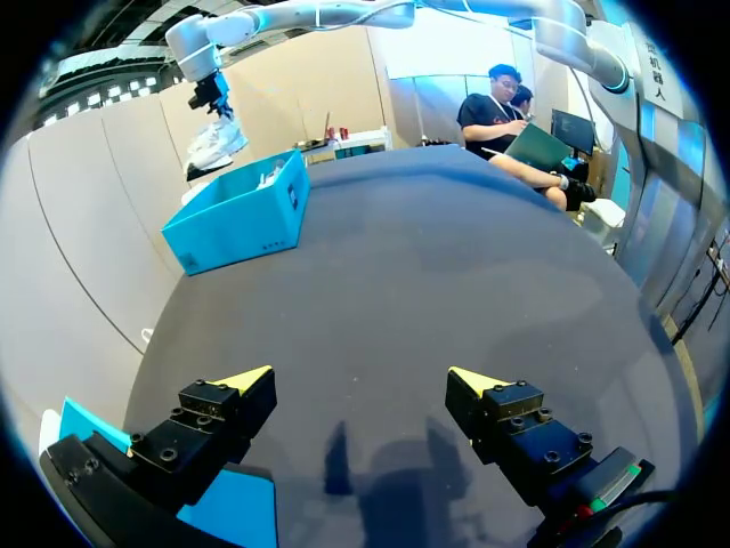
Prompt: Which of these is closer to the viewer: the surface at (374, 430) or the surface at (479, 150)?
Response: surface at (374, 430)

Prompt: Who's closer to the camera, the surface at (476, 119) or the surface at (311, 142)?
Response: surface at (476, 119)

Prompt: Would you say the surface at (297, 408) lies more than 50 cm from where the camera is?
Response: No

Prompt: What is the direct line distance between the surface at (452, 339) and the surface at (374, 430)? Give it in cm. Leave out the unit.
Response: 13.8

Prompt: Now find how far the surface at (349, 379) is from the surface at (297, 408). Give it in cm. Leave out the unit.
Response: 6.9

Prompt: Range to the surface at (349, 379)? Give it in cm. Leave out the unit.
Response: 25.4

